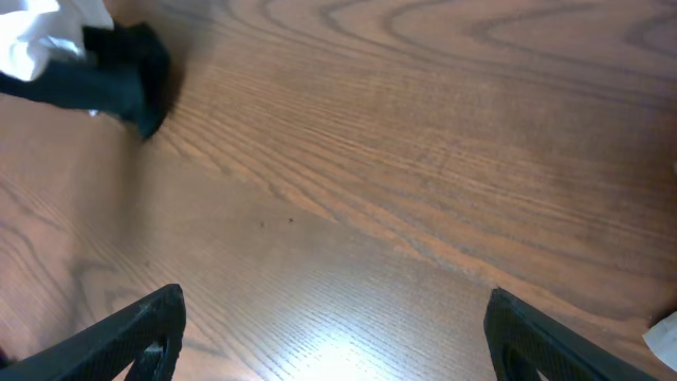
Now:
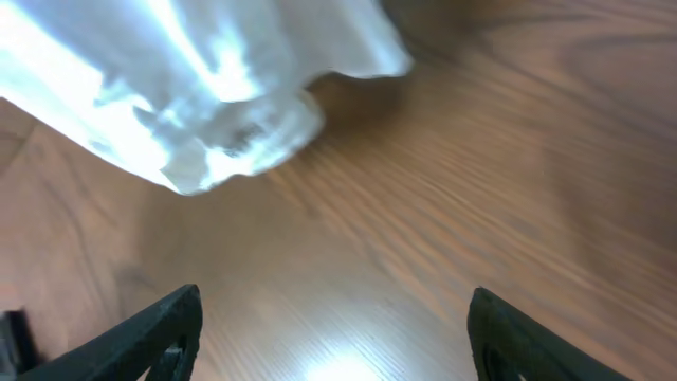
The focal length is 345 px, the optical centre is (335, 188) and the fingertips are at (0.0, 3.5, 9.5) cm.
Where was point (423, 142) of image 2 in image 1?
[285, 96]
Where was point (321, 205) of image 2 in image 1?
[230, 164]
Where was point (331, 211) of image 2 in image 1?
[240, 166]
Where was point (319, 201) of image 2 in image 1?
[230, 161]
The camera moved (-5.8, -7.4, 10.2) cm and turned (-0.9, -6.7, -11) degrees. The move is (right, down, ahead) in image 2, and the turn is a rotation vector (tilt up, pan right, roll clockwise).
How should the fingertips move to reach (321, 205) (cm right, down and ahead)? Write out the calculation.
In image 1: (230, 164)
Lens distortion: small
Without the rotation = (230, 164) rotated by (0.9, 6.7, 11) degrees = (279, 144)
Shift in y = 144 - 205 = -61 px
Pixels from centre = 144 - 188 = -44 px
Depth = (focal length * move down - pixels from centre * move ahead) / shift = (345 * (-7.4) - (-44) * 10.2) / (-61) = (-2553 - (-448.8)) / (-61) = -2104.2 / (-61) = 34.5 cm
Right of the camera = (x - centre x) * depth / focal length = (321 - 335) * 34.5 / 345 = -1.4 cm
Down from the camera = (y - centre y) * depth / focal length = (205 - 188) * 34.5 / 345 = 1.7 cm
From the fingertips = (right, down, depth) - fingertips = (-1.4, 1.7, 34.5) - (0.0, 3.5, 9.5) = (-1.4, -1.8, 25.0) cm
Between the fingers? no
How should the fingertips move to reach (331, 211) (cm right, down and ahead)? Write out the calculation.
In image 1: (240, 166)
Lens distortion: small
Without the rotation = (240, 166) rotated by (0.9, 6.7, 11) degrees = (288, 148)
Shift in y = 148 - 211 = -63 px
Pixels from centre = 148 - 188 = -40 px
Depth = (focal length * move down - pixels from centre * move ahead) / shift = (345 * (-7.4) - (-40) * 10.2) / (-63) = (-2553 - (-408)) / (-63) = -2145 / (-63) = 34.0 cm
Right of the camera = (x - centre x) * depth / focal length = (331 - 335) * 34.0 / 345 = -0.4 cm
Down from the camera = (y - centre y) * depth / focal length = (211 - 188) * 34.0 / 345 = 2.3 cm
From the fingertips = (right, down, depth) - fingertips = (-0.4, 2.3, 34.0) - (0.0, 3.5, 9.5) = (-0.4, -1.2, 24.5) cm
Between the fingers? no
